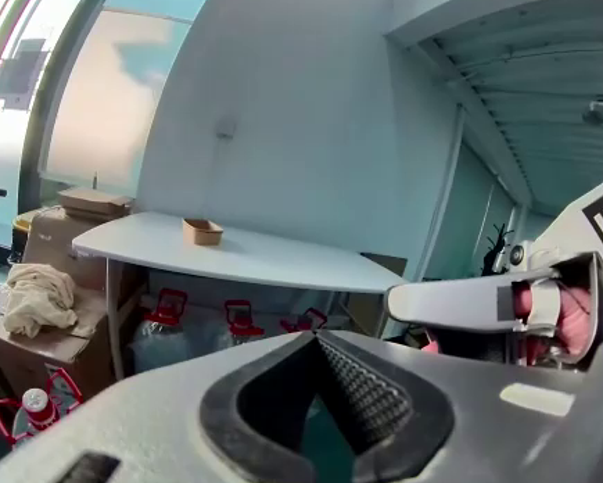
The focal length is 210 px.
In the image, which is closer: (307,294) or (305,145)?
(307,294)

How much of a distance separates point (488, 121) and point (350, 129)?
6.923ft

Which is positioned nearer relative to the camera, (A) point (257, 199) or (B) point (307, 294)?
(B) point (307, 294)

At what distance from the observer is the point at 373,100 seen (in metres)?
1.23

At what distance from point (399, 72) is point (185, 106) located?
1.54 metres

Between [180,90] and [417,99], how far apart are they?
1725 mm

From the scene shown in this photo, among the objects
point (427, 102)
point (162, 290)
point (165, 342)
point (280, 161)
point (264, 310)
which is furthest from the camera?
point (427, 102)

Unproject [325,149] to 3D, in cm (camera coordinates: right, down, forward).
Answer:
(14.2, -56.2, 119.8)

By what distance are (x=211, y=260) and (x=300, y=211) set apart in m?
0.76

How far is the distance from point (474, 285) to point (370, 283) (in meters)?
0.65

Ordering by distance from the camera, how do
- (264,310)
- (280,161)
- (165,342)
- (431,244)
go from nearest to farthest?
(165,342), (264,310), (280,161), (431,244)

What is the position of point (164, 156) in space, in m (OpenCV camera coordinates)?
(-0.678, -0.415, 0.883)

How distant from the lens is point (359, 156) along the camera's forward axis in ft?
4.28

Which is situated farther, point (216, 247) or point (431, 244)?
point (431, 244)

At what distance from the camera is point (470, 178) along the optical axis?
2239mm

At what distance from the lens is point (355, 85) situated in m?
1.15

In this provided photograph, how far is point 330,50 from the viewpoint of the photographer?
1.03m

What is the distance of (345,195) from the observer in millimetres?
1339

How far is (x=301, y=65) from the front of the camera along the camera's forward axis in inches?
39.42

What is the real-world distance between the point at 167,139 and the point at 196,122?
16.6cm

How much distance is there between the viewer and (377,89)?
1220mm

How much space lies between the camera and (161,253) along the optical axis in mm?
512

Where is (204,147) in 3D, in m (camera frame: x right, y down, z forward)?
(-0.495, -0.472, 0.953)
